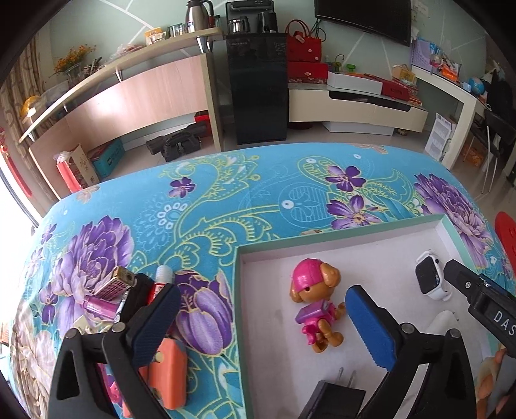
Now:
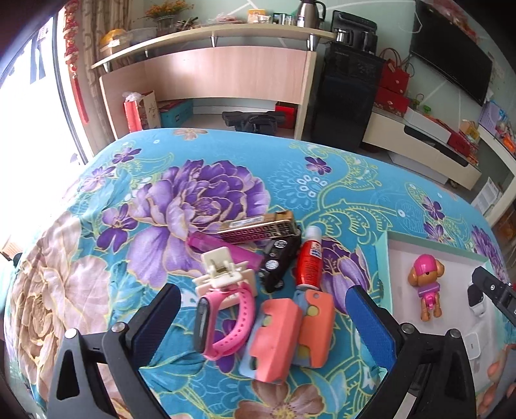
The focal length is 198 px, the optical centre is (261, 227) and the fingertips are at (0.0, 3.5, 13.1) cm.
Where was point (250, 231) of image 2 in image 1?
[108, 288]
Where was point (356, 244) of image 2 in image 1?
[217, 269]
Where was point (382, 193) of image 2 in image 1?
[259, 189]
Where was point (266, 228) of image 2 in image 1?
[114, 284]
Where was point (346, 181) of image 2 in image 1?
[211, 193]
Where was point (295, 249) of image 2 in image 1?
[143, 297]
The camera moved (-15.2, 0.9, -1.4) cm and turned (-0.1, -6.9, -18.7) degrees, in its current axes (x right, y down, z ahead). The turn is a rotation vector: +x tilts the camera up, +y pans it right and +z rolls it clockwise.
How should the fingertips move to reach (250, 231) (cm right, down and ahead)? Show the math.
Same point in image 1: (108, 288)
Lens distortion: too large to triangulate
Depth ~ 19.5 cm
Right of the camera = (x - centre x) * depth / focal length = (250 - 261) * 19.5 / 198 = -1.1 cm
Down from the camera = (y - centre y) * depth / focal length = (231 - 227) * 19.5 / 198 = 0.4 cm
Offset = (right, down, depth) - fingertips = (-1.1, 0.4, 19.5) - (0.0, 3.5, 13.1) = (-1.1, -3.1, 6.4) cm
Would closing now pinch that exact spot? no
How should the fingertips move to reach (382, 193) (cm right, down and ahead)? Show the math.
Same point in image 1: (259, 189)
Lens distortion: too large to triangulate
Depth ~ 27.7 cm
Right of the camera ~ 19.6 cm
Down from the camera ~ -5.5 cm
Offset = (right, down, depth) - fingertips = (19.6, -5.5, 27.7) - (0.0, 3.5, 13.1) = (19.6, -9.0, 14.6) cm
Would closing now pinch that exact spot? no
